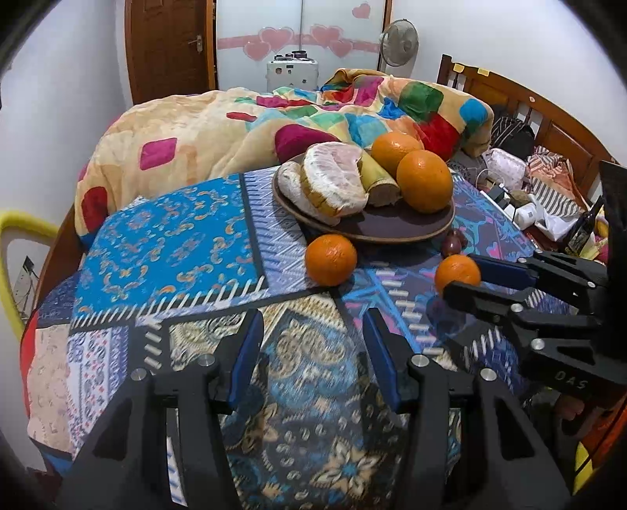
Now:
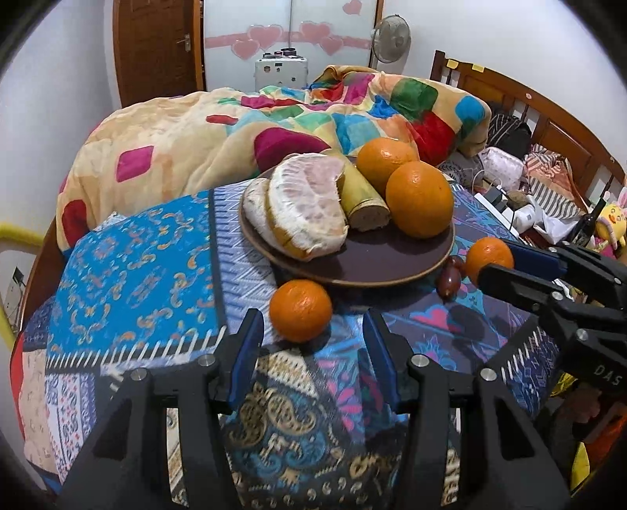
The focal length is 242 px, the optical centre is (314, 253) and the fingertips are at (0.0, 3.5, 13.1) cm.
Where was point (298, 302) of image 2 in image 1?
[331, 248]
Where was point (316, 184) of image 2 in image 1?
[341, 163]
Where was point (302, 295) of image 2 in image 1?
[334, 242]
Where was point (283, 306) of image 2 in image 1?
[317, 254]
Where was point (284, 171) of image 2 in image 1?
[315, 152]
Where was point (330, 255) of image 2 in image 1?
[355, 217]
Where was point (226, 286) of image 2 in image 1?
[263, 246]
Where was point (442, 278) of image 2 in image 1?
[445, 244]
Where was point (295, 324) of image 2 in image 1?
[327, 268]
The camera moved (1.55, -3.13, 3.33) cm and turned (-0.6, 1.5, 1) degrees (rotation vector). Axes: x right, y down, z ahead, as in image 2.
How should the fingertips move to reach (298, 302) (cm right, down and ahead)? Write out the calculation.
Match in image 1: (331, 248)
Lens distortion: small
With the camera's turn undone = (331, 248) rotated by (0.6, -1.5, -1) degrees = (325, 245)
Shift in y = 245 - 302 = -57 px
Pixels from centre = 245 - 253 = -8 px
Depth = (focal length · move down - pixels from centre · move ahead) / shift = (242 · (-3.13) - (-8) · 3.33) / (-57) = (-757.46 - (-26.64)) / (-57) = -730.82 / (-57) = 12.8 cm
Right of the camera = (x - centre x) · depth / focal length = (298 - 314) · 12.8 / 242 = -0.8 cm
Down from the camera = (y - centre y) · depth / focal length = (302 - 253) · 12.8 / 242 = 2.6 cm
Offset = (right, down, depth) - fingertips = (-0.8, 2.6, 12.8) - (0.0, 3.5, 13.1) = (-0.8, -0.9, -0.3) cm
Would closing now pinch that exact spot? yes
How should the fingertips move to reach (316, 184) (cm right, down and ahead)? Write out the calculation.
Match in image 1: (341, 163)
Lens distortion: too large to triangulate
Depth by eye ≈ 16.2 cm
Right of the camera = (x - centre x) · depth / focal length = (316 - 314) · 16.2 / 242 = 0.1 cm
Down from the camera = (y - centre y) · depth / focal length = (184 - 253) · 16.2 / 242 = -4.6 cm
Offset = (right, down, depth) - fingertips = (0.1, -4.6, 16.2) - (0.0, 3.5, 13.1) = (0.1, -8.1, 3.1) cm
Would closing now pinch that exact spot? no
